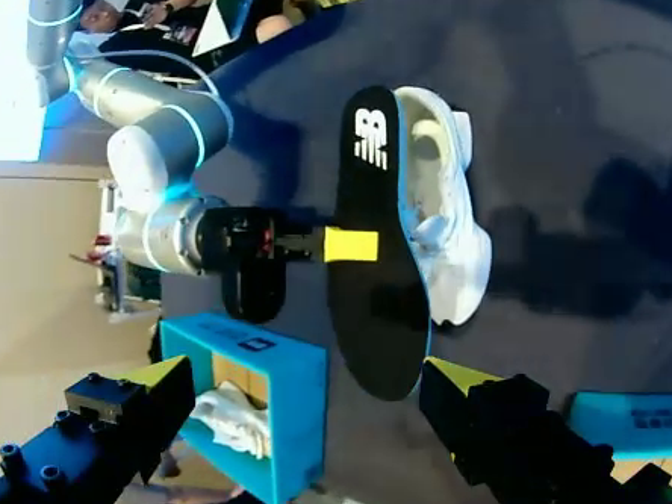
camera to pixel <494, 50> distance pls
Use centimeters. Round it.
35
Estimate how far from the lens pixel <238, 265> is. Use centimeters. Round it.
28
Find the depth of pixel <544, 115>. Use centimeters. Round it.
32
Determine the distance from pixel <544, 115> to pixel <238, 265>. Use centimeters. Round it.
41
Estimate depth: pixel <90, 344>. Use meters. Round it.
1.81
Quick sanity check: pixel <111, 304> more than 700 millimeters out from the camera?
yes
